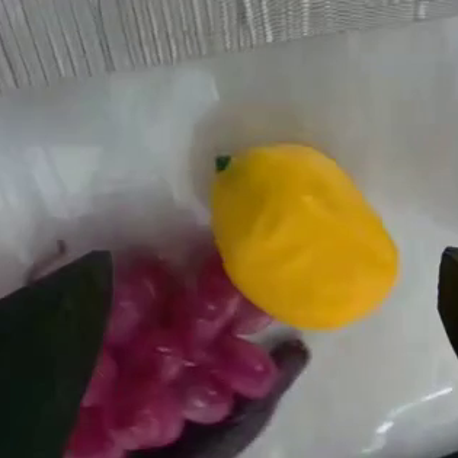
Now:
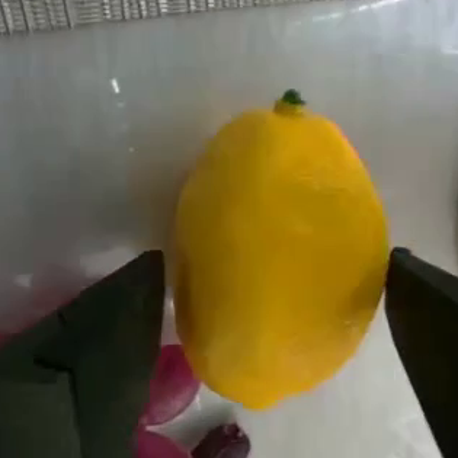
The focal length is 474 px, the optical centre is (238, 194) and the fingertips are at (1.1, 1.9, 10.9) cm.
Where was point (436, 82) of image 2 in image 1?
out of view
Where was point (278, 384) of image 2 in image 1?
[334, 313]
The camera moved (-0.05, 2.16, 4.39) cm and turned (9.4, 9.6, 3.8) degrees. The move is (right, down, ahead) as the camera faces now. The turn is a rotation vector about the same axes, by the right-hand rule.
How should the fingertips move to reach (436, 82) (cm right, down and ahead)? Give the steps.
Same point in image 1: out of view, so can't triangulate
Estimated depth ≈ 16.0 cm
Right of the camera = (x - centre x) × depth / focal length = (436 - 238) × 16.0 / 474 = 6.7 cm
Down from the camera = (y - centre y) × depth / focal length = (82 - 194) × 16.0 / 474 = -3.8 cm
Offset = (right, down, depth) - fingertips = (6.7, -3.8, 16.0) - (1.1, 1.9, 10.9) = (5.6, -5.7, 5.1) cm
Would the fingertips close on that exact spot? no
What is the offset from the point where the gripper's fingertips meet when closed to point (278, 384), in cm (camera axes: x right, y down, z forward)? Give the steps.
Same point in image 1: (334, 313)
Lens distortion: small, but there's too little parallax to triangulate reliably
Estimated depth ≈ 9.9 cm
Right of the camera = (x - centre x) × depth / focal length = (278 - 238) × 9.9 / 474 = 0.8 cm
Down from the camera = (y - centre y) × depth / focal length = (384 - 194) × 9.9 / 474 = 4.0 cm
Offset = (right, down, depth) - fingertips = (0.8, 4.0, 9.9) - (1.1, 1.9, 10.9) = (-0.3, 2.1, -1.0) cm
Would the fingertips close on that exact spot? maybe
